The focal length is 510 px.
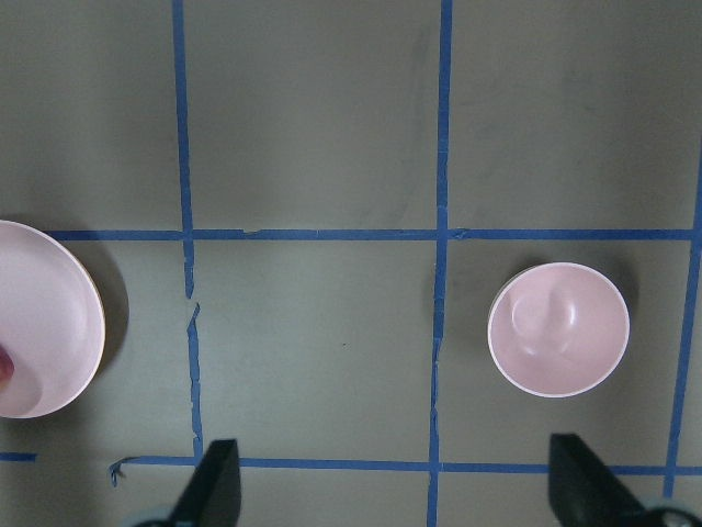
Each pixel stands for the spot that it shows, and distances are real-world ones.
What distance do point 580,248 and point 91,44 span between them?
0.493 meters

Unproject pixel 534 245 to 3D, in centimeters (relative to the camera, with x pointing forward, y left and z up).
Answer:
(48.0, -17.2, 1.9)

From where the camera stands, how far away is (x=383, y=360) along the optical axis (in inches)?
19.82

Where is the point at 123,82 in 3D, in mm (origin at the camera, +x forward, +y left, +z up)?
(473, 213, 170)

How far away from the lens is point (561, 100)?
0.457m

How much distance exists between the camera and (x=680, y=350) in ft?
1.606

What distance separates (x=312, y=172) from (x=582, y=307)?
282mm

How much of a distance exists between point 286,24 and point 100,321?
325 millimetres

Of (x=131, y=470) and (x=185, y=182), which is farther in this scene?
(x=131, y=470)

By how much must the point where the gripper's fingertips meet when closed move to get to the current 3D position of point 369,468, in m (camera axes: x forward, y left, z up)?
(0.362, -0.005, -0.150)

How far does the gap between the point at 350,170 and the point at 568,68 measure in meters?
0.214

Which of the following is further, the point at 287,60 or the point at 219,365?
the point at 219,365

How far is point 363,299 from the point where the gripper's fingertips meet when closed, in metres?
0.335

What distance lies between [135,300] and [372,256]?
239 millimetres

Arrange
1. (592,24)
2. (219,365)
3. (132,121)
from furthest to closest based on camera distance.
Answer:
1. (219,365)
2. (132,121)
3. (592,24)

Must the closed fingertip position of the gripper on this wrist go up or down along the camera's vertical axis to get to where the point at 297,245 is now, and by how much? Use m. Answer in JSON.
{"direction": "up", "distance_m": 0.077}

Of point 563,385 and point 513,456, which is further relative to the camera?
point 513,456

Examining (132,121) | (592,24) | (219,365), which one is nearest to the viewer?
(592,24)

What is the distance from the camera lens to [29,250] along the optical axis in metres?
0.493

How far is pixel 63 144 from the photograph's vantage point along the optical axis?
1.588ft

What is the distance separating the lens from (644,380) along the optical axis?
19.54 inches

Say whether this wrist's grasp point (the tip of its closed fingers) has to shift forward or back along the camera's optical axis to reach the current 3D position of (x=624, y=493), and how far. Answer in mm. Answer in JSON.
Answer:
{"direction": "back", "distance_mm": 47}

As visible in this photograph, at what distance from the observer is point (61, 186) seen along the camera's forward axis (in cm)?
49.0

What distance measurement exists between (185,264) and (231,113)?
15.0 cm

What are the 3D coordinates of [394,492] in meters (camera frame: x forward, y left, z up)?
(0.525, -0.043, -0.234)

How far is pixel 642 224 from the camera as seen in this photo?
472 mm

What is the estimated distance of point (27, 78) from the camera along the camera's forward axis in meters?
0.476
